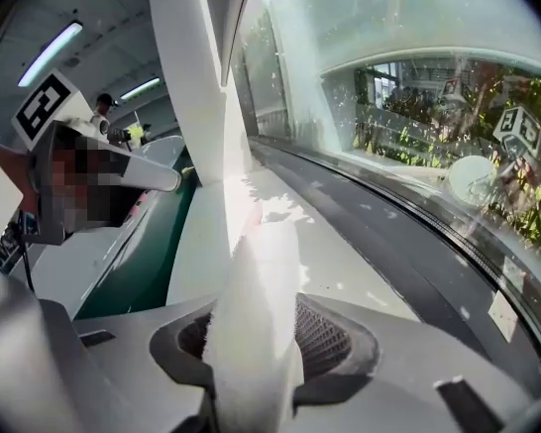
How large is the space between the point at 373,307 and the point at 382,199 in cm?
15.5

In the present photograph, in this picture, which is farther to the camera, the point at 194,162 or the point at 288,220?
the point at 194,162

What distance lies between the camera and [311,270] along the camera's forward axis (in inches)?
7.44

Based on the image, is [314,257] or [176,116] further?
[176,116]

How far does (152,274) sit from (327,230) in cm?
31.0

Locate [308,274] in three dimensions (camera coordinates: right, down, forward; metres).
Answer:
(0.049, 0.075, 0.183)

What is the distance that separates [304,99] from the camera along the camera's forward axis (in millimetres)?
540

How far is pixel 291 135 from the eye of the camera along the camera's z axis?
71.2cm

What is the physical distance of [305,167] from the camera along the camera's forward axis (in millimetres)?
358

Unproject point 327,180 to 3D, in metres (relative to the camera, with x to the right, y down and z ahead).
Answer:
(0.111, -0.070, 0.280)

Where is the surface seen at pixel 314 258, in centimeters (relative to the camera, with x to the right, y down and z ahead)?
(6.2, 5.9, 20.3)

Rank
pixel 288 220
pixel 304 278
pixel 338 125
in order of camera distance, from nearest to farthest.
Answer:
pixel 304 278, pixel 288 220, pixel 338 125

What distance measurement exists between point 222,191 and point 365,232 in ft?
1.334

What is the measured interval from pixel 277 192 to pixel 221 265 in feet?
0.775

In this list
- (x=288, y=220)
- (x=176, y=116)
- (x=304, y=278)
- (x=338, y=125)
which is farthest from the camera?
(x=338, y=125)

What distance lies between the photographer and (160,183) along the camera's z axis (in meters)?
0.120

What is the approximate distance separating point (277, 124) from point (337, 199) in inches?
30.87

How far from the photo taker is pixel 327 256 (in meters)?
0.202

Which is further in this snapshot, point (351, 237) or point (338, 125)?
point (338, 125)

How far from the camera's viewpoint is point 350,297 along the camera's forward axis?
0.148m

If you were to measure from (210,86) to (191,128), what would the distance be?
0.492ft

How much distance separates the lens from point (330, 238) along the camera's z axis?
22.9 cm

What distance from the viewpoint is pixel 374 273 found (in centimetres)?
16.3
